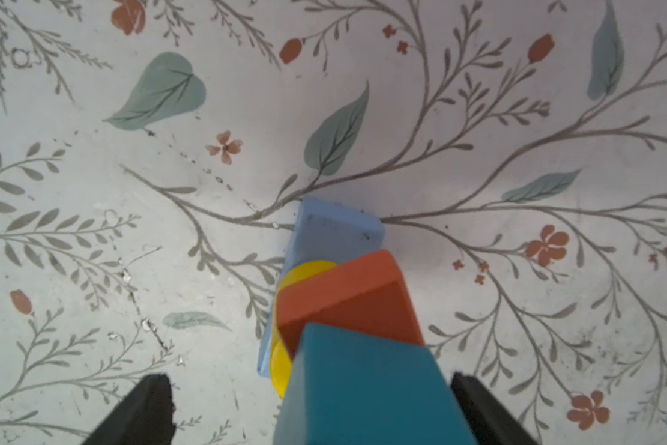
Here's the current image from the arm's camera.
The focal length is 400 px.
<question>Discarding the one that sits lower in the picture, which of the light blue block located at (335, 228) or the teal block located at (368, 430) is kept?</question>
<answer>the light blue block</answer>
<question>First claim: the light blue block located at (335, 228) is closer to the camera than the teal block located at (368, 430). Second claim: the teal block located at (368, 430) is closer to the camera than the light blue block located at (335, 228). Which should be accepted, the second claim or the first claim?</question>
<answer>the second claim</answer>
